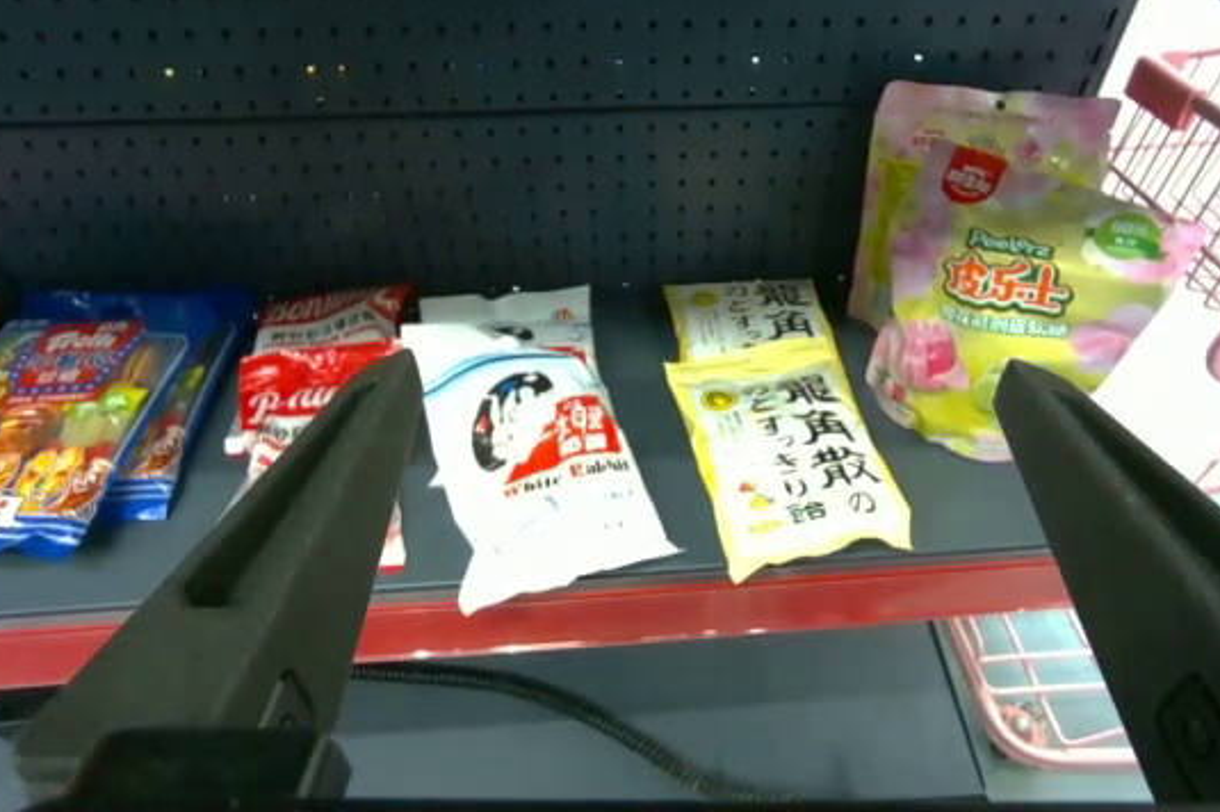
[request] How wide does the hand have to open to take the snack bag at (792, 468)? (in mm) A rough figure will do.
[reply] 117 millimetres
